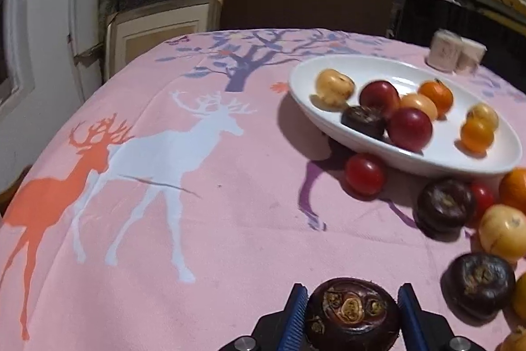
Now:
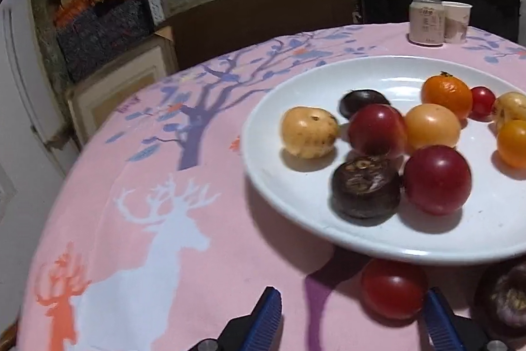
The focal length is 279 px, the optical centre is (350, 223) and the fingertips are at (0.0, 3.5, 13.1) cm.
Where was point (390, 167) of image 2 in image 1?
[382, 115]
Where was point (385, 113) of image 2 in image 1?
[387, 86]
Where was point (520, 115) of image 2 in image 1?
[483, 117]
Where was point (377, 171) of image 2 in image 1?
[373, 114]
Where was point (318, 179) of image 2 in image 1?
[332, 114]
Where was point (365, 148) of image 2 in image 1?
[368, 104]
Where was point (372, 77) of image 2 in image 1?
[387, 73]
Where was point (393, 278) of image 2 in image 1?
[367, 163]
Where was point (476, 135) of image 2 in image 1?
[449, 128]
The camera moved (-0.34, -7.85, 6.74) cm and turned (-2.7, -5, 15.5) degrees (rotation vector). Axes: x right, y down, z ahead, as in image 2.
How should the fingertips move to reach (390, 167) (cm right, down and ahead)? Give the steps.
Match in image 1: (382, 115)
Lens distortion: too large to triangulate
Depth by eye ≈ 15.0 cm
Right of the camera = (x - centre x) × depth / focal length = (390 - 350) × 15.0 / 279 = 2.2 cm
Down from the camera = (y - centre y) × depth / focal length = (167 - 223) × 15.0 / 279 = -3.0 cm
Offset = (right, down, depth) - fingertips = (2.2, -3.0, 15.0) - (0.0, 3.5, 13.1) = (2.2, -6.5, 1.9) cm
Between the fingers? no
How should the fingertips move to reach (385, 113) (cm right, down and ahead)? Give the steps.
Match in image 1: (387, 86)
Lens distortion: too large to triangulate
Depth by eye ≈ 16.2 cm
Right of the camera ≈ 2.1 cm
Down from the camera ≈ -6.8 cm
Offset = (right, down, depth) - fingertips = (2.1, -6.8, 16.2) - (0.0, 3.5, 13.1) = (2.1, -10.3, 3.1) cm
Between the fingers? no
